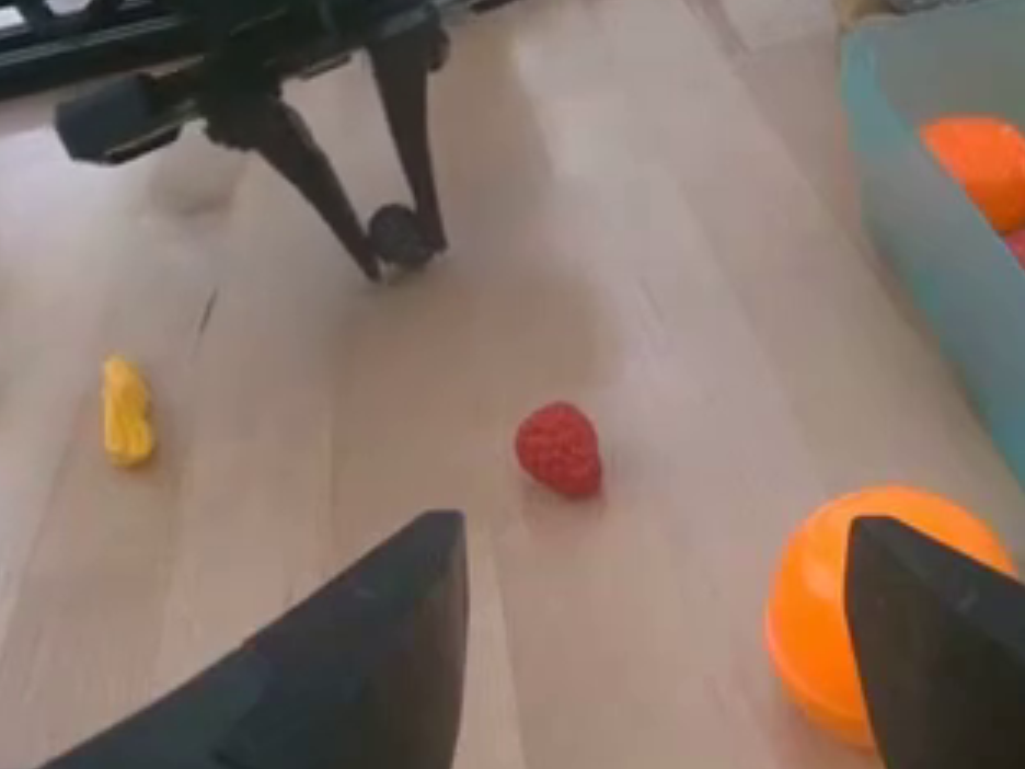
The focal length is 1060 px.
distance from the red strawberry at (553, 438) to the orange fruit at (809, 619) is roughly 101 mm
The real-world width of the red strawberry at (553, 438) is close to 24 mm.
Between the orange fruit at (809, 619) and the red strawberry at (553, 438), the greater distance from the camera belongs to the red strawberry.
